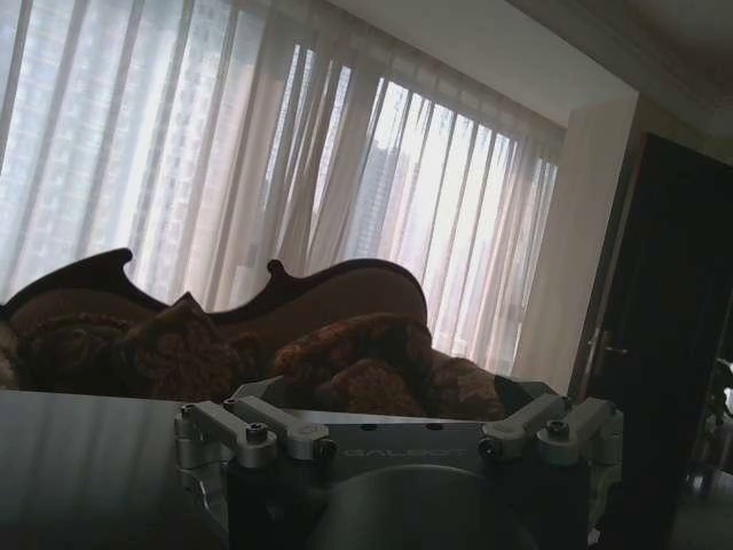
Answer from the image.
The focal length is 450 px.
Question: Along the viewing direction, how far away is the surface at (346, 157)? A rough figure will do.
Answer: 257 centimeters

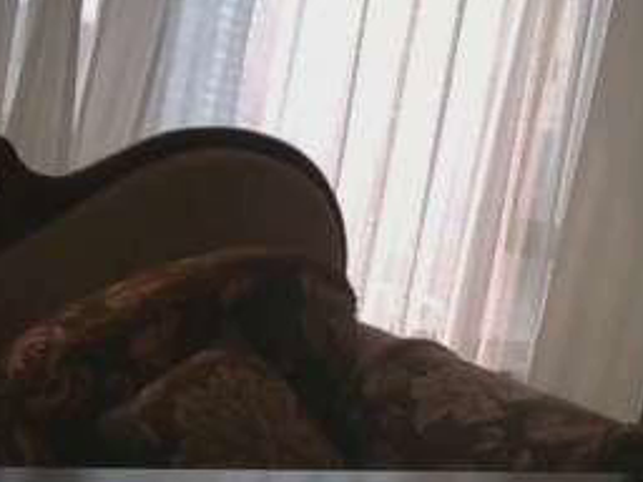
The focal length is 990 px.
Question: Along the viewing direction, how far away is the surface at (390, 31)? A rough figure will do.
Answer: 292 centimeters

